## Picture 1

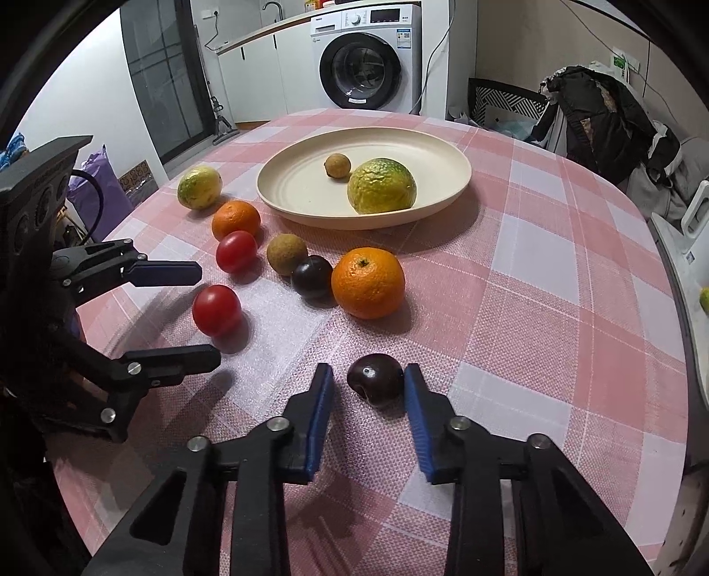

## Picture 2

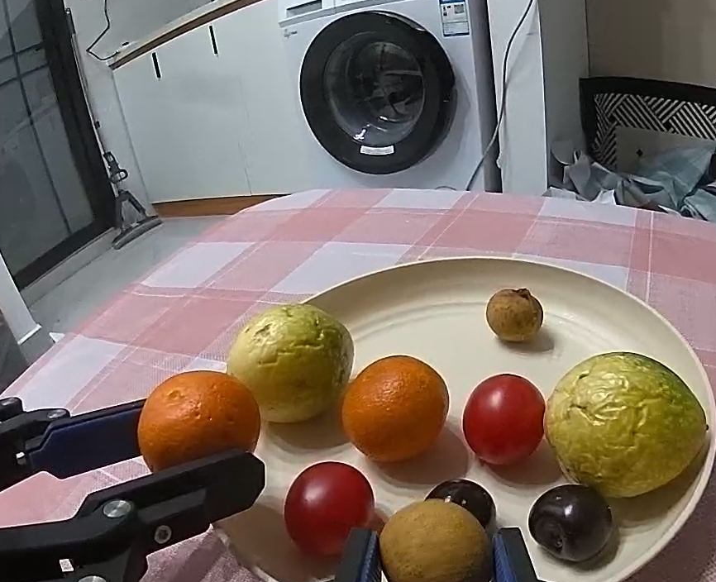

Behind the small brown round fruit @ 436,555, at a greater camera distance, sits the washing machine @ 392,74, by 136.8 cm.
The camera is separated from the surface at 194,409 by 14.2 cm.
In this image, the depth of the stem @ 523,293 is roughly 22.7 cm.
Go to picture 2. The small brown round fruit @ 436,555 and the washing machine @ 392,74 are 155.3 cm apart.
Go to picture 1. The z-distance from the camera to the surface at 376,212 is 17.9 cm.
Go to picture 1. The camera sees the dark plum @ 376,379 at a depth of 11.5 cm.
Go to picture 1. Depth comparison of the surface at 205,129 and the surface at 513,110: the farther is the surface at 205,129.
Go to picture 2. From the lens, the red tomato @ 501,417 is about 16.3 cm away.
